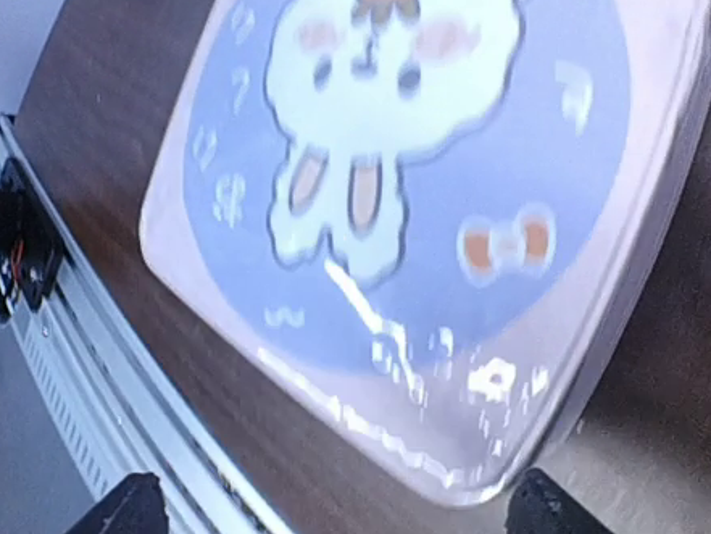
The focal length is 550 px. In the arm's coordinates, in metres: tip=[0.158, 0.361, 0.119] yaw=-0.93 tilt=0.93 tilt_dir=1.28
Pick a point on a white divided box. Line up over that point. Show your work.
White divided box: at (434, 133)
Going straight down, the gripper lands at: (444, 465)
Offset right in the image ≈ 0.005 m
Offset up in the image ≈ 0.086 m
Image right, in the arm's axes = (cos(yaw), sin(yaw)) = (cos(-0.93), sin(-0.93)) = (0.598, -0.802)
Image up, in the arm's axes = (-sin(yaw), cos(yaw)) = (0.802, 0.598)
Move = offset right × image right + offset up × image up = 0.005 × (0.598, -0.802) + 0.086 × (0.802, 0.598) = (0.072, 0.047) m
New position = tip + move = (0.158, 0.361) + (0.072, 0.047) = (0.230, 0.408) m
Length of the move = √(0.072² + 0.047²) = 0.086 m
Lined up to begin with (within 0.02 m)? 0.086 ≥ 0.02, so no
